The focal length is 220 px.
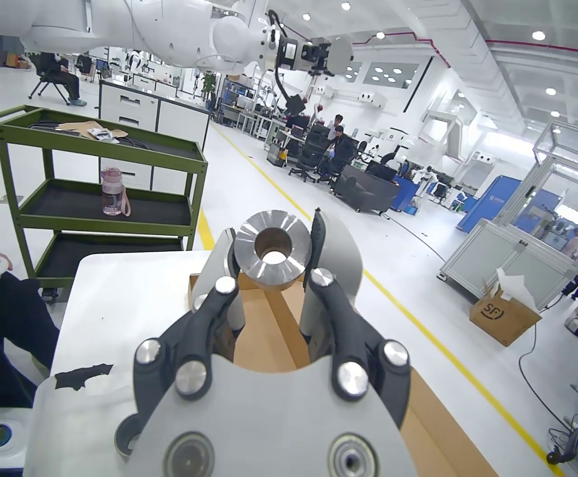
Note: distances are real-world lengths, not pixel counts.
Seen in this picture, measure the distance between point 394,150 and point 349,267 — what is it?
162.42 inches

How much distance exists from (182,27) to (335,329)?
1.671ft

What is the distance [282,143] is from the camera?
14.696ft

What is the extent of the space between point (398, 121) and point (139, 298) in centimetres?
716.6

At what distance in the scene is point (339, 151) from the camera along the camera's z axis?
13.332 feet

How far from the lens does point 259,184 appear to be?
10.489 ft

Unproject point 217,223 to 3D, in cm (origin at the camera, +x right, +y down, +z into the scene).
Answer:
(-58.9, -6.8, 198.9)

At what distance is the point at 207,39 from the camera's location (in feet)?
1.212

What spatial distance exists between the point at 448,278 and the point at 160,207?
10.164 feet

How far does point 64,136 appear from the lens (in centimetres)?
65.2

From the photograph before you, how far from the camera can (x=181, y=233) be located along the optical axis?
100.5 centimetres

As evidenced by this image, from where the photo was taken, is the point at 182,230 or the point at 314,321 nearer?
the point at 314,321

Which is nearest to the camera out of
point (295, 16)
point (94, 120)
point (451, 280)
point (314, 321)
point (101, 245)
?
point (314, 321)

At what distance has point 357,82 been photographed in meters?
6.215

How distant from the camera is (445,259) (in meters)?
3.064

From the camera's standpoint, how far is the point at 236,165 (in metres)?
3.679

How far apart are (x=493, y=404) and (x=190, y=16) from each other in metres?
2.255

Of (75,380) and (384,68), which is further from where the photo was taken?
(384,68)

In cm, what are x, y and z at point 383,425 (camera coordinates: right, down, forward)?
(2.4, 4.7, 4.8)

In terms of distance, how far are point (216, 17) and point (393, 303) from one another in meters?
2.018

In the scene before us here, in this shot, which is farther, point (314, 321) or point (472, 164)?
point (472, 164)

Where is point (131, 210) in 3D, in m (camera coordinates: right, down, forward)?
(-0.740, -0.102, 1.048)

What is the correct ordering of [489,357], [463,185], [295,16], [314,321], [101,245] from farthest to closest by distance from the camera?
[463,185] > [295,16] > [489,357] > [101,245] > [314,321]
